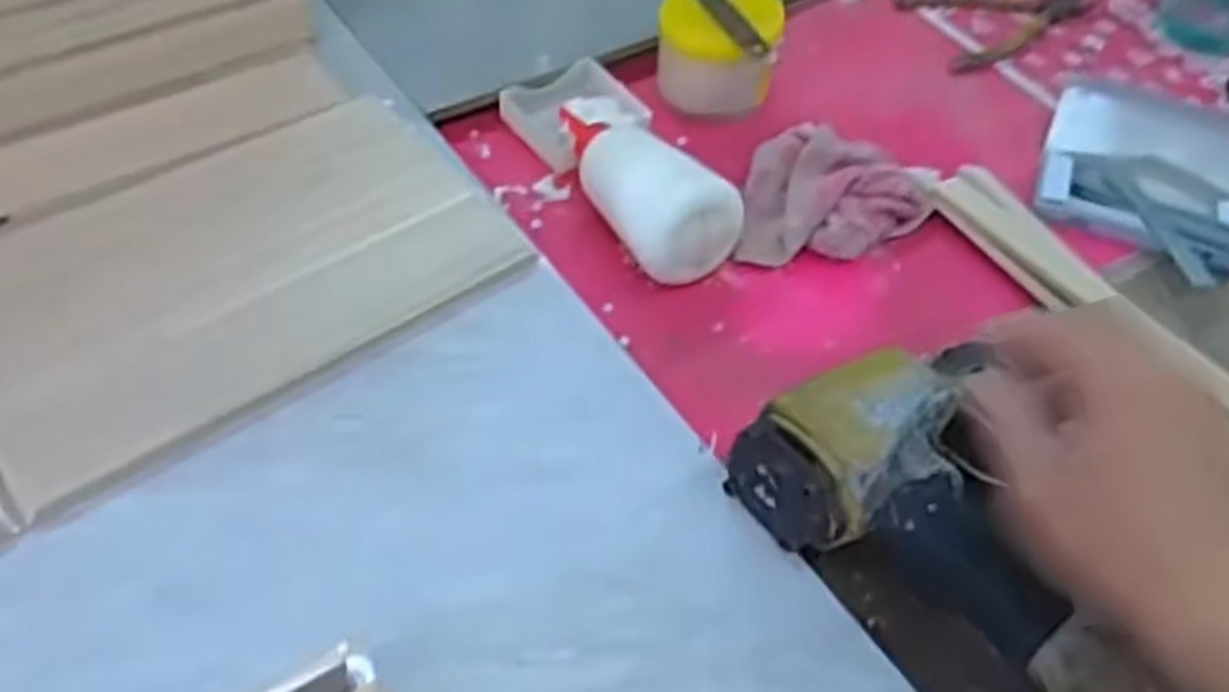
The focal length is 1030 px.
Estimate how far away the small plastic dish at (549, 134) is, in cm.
67.0
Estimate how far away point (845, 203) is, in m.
0.59
